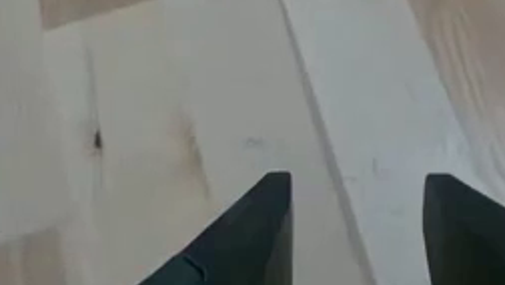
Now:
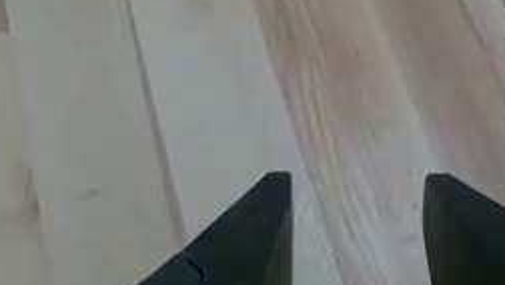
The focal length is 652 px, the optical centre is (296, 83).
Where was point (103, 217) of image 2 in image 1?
[262, 166]
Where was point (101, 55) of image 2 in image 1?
[248, 15]
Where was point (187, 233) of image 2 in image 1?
[343, 180]
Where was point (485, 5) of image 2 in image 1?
out of view
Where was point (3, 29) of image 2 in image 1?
out of view
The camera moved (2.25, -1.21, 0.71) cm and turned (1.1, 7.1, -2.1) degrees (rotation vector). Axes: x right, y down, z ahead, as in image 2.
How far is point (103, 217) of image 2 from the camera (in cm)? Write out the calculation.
In image 1: (262, 166)
Lens distortion: small
With the camera's turn undone = (262, 166) rotated by (-1.1, -7.1, 2.1) degrees = (177, 177)
Disparity in x = 177 − 103 = 74 px
Pixels from centre = 177 − 296 = -119 px
Depth = (focal length × move right − pixels from centre × move ahead) / disparity = (652 × 2.25 − (-119) × 0.71) / 74 = (1467 − (-84.49)) / 74 = 1551.49 / 74 = 21.0 cm
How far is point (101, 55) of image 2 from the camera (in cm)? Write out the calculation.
In image 1: (248, 15)
Lens distortion: small
With the camera's turn undone = (248, 15) rotated by (-1.1, -7.1, 2.1) degrees = (168, 23)
Disparity in x = 168 − 101 = 67 px
Pixels from centre = 168 − 296 = -128 px
Depth = (focal length × move right − pixels from centre × move ahead) / disparity = (652 × 2.25 − (-128) × 0.71) / 67 = (1467 − (-90.88)) / 67 = 1557.88 / 67 = 23.3 cm
